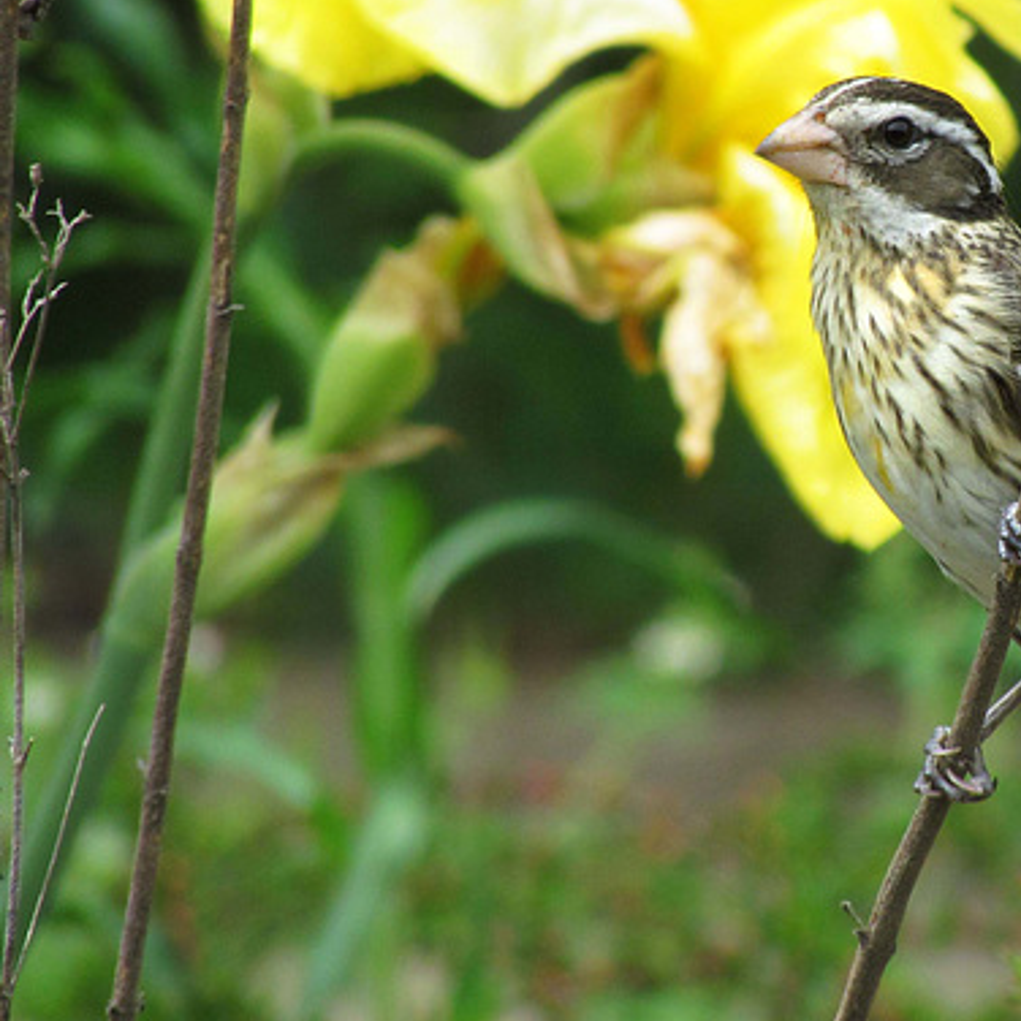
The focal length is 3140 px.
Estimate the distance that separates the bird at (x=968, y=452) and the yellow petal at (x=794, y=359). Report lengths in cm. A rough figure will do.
4 cm

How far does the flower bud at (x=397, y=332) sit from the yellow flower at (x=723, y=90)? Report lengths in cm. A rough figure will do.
9 cm

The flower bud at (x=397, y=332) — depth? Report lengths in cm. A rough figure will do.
54 cm

